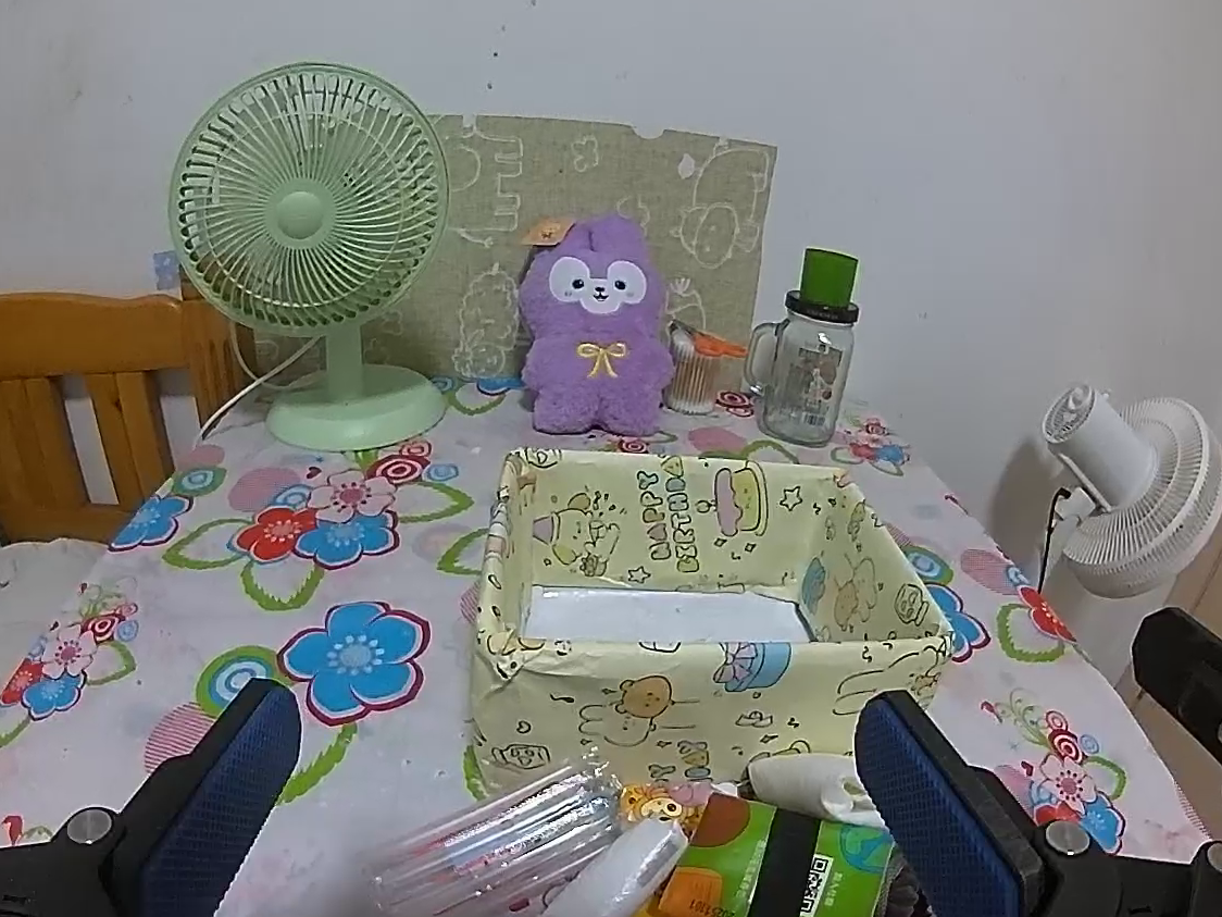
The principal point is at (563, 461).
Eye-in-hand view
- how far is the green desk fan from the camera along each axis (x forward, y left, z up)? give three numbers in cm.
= (40.3, 18.3, 21.2)
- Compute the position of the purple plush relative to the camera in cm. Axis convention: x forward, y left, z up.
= (58.3, -2.3, 11.3)
